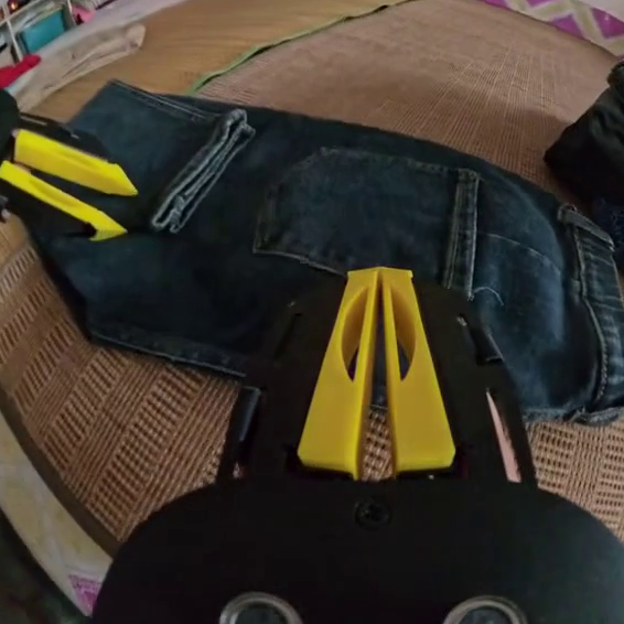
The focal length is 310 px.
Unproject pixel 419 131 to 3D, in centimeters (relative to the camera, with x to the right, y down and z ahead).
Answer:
(14.1, -24.9, 37.0)

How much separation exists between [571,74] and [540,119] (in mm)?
488

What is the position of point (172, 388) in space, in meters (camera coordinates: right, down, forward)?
(-0.117, 0.064, 0.252)

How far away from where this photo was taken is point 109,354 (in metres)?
0.27

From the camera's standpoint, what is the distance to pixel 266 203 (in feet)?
0.98

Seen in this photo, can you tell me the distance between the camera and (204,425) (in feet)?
0.78

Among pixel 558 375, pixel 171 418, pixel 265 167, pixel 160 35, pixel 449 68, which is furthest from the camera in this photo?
pixel 160 35

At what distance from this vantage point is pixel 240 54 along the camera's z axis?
0.52 meters

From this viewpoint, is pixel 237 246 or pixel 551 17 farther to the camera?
pixel 551 17

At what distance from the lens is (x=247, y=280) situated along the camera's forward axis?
26.2 cm

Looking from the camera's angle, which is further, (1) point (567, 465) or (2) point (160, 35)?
(2) point (160, 35)

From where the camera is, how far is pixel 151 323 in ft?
0.82

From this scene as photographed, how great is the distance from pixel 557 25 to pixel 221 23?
5.601 feet

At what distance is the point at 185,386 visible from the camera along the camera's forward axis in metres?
0.25

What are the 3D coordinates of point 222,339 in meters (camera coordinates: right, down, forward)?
(-0.069, 0.021, 0.240)

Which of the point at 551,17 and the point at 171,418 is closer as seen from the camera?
the point at 171,418

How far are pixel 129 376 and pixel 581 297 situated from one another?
0.40 meters

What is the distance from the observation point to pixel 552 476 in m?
0.19

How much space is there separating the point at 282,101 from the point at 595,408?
532 millimetres

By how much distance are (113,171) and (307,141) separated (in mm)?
233

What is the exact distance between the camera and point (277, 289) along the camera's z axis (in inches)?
9.97

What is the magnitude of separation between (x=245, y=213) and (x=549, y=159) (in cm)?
39.3

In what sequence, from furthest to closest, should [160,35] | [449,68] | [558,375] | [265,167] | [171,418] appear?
[160,35] > [449,68] > [265,167] > [171,418] > [558,375]
